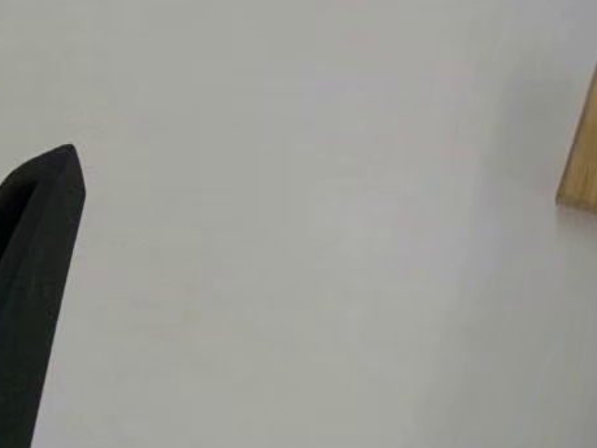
Query: Find the distance between point (392, 139) and the camera. In cm, please.
Result: It's about 39.3 centimetres away.
Query: Point (392, 139) and point (467, 39): distance? In cm, please.
Result: Just about 5.8 centimetres.
Query: How far does the camera sit from point (8, 83)? In cm, please.
Result: Approximately 44.4 centimetres.
